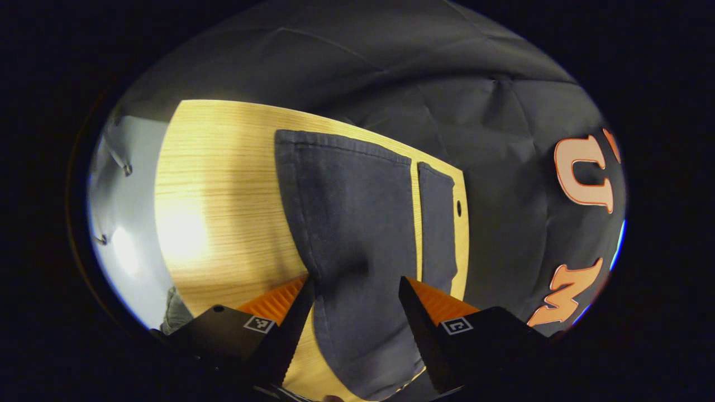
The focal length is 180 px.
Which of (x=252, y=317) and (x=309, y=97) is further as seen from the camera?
(x=309, y=97)

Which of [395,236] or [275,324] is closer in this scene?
[275,324]

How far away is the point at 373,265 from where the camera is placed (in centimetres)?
20.7

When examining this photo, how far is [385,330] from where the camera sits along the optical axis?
205 millimetres

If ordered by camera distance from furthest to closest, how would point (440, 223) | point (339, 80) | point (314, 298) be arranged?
point (339, 80) → point (440, 223) → point (314, 298)

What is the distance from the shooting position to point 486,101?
44.7 centimetres

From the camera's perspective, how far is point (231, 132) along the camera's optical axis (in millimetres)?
111

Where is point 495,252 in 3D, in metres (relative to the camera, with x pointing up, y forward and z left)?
(-0.218, 0.548, -0.568)

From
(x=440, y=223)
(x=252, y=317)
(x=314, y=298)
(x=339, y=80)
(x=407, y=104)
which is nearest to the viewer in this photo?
(x=252, y=317)

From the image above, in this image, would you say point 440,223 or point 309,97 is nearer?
point 440,223

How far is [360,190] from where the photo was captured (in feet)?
0.664

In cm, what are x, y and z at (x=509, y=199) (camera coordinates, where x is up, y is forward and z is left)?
(2.5, 50.7, -59.6)

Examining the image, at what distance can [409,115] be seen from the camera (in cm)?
64.7

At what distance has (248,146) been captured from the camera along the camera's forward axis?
0.122m

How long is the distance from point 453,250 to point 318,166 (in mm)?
452

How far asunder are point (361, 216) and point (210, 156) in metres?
0.166

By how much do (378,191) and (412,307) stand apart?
16.2 cm

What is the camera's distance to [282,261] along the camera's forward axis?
13.8 centimetres

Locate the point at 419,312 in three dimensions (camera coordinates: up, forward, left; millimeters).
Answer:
(-76, 87, -39)

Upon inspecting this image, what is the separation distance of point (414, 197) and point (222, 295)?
310 millimetres

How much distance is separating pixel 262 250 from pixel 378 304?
0.169 m

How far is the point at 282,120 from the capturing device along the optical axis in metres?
0.144

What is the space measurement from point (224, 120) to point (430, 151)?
31.00 inches
